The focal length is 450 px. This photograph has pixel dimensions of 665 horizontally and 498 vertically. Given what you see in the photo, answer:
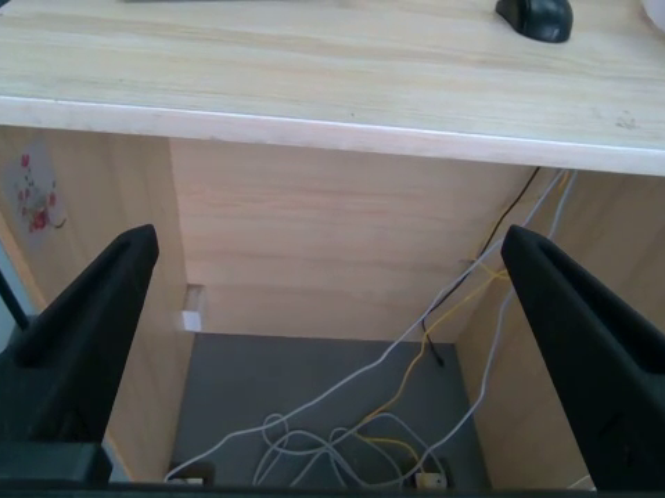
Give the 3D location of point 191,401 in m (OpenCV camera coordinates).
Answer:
(-0.349, 0.379, 1.088)

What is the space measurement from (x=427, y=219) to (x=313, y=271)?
291mm

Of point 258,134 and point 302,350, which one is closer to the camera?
point 258,134

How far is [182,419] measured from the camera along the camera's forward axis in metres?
1.06

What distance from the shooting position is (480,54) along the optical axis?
0.39 meters

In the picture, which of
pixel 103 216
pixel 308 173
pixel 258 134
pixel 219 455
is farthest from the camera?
pixel 219 455

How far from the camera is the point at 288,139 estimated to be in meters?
0.27

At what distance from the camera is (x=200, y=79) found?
0.29 meters

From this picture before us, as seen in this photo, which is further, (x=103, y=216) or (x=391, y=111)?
(x=103, y=216)

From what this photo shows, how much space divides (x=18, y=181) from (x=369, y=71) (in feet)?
0.94

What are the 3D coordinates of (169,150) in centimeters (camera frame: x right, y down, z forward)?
(-30.4, -18.3, 82.6)

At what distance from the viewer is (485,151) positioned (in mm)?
289

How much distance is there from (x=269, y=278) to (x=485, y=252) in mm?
506

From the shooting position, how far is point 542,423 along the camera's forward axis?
3.038ft

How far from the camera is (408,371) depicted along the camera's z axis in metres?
1.24

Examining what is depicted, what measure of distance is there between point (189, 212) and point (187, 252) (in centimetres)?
12.2

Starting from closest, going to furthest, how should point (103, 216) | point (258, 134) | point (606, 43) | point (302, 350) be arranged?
1. point (258, 134)
2. point (606, 43)
3. point (103, 216)
4. point (302, 350)

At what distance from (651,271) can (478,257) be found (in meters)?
0.40

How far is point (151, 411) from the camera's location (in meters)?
0.81

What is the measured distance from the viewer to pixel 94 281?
10.2cm

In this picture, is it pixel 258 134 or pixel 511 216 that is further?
pixel 511 216

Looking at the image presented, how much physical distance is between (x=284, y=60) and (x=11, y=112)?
18.0cm

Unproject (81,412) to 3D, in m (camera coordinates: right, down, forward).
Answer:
(-0.048, 0.031, 0.081)
